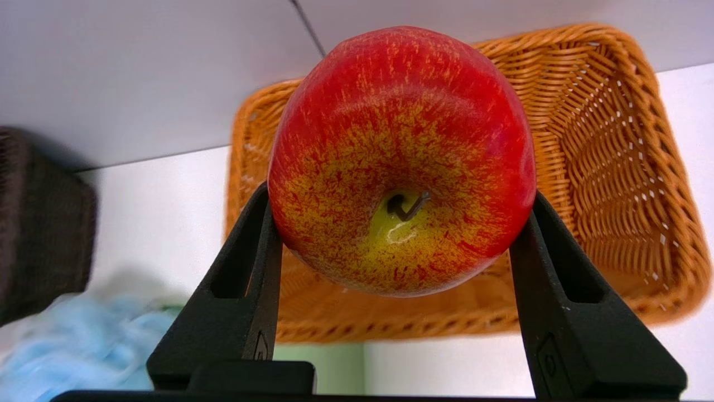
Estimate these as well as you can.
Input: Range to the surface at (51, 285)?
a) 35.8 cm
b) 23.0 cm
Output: a) 35.8 cm
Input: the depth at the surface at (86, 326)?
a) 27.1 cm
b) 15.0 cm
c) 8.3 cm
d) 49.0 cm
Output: a) 27.1 cm
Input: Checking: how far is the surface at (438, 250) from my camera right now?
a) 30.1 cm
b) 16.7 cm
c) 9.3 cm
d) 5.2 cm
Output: c) 9.3 cm
